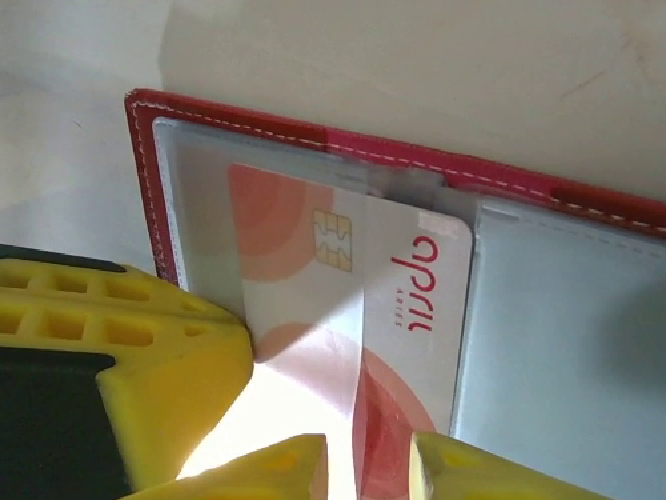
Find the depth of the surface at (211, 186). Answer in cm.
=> about 12.1 cm
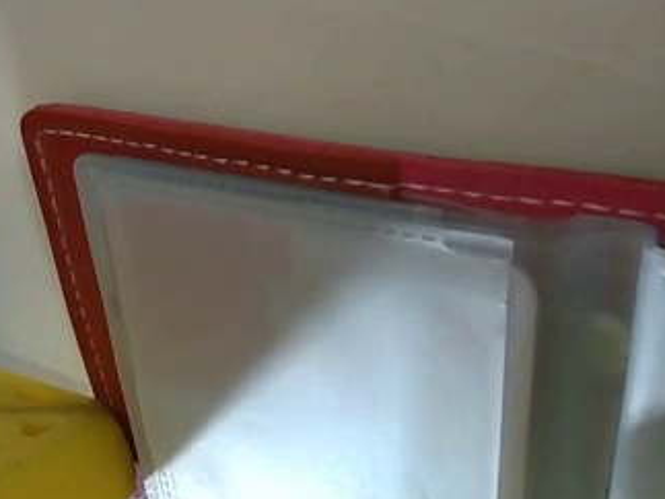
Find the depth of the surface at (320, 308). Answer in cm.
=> about 9.6 cm
